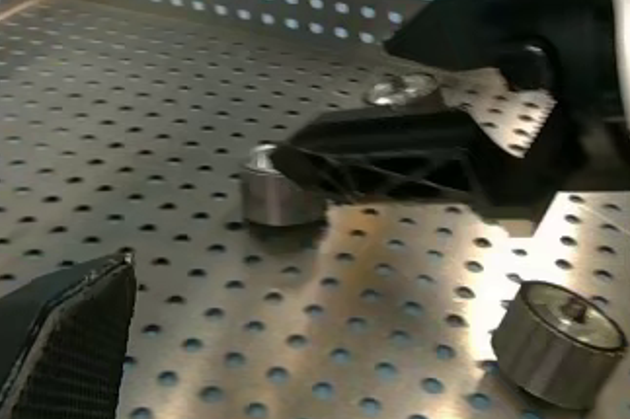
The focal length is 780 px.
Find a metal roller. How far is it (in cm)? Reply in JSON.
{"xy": [556, 343], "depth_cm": 23.4}
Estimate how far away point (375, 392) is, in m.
0.245
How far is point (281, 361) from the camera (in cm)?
25.4
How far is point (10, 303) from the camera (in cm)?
8.2
